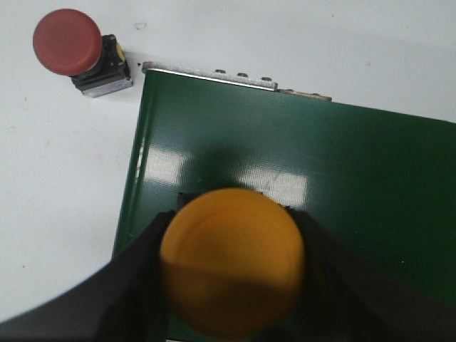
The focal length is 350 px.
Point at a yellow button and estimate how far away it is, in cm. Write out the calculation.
Position in the image: (231, 252)
Opposite edges: (161, 264), (303, 264)
Size in the image = 303 - 161 = 142 px
True size ≈ 4.0 cm
Depth = focal length * true size / size in the image = 350 * 4.0 / 142 = 9.9 cm
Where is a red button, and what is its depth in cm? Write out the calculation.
Position in the image: (67, 37)
Opposite edges: (33, 42), (101, 42)
Size in the image = 101 - 33 = 68 px
True size ≈ 3.7 cm
Depth = focal length * true size / size in the image = 350 * 3.7 / 68 = 19.0 cm
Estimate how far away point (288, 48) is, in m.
0.276
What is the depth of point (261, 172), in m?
0.204
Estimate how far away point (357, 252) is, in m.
0.202
